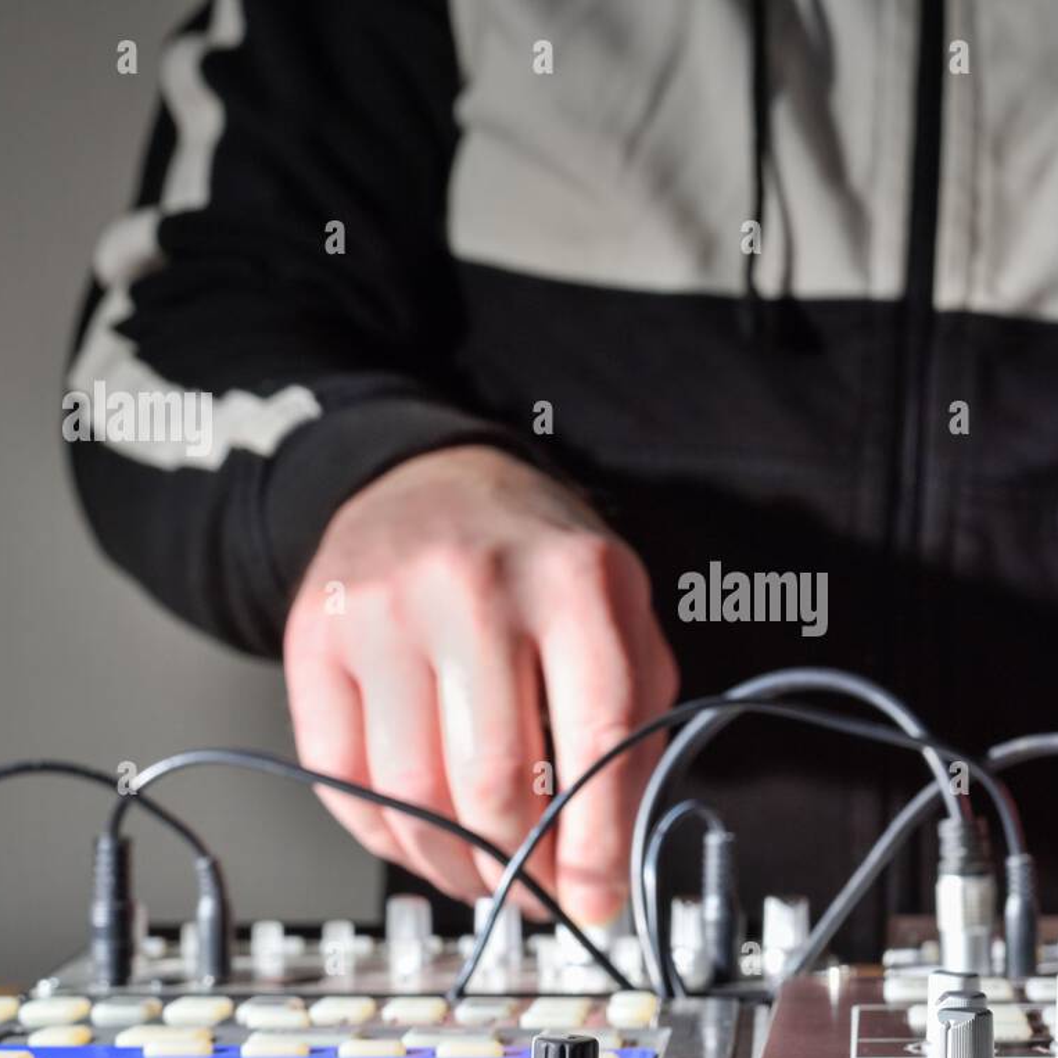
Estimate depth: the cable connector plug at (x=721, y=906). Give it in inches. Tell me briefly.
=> The depth of the cable connector plug at (x=721, y=906) is 28 inches.
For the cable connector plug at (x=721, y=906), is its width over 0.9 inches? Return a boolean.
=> False
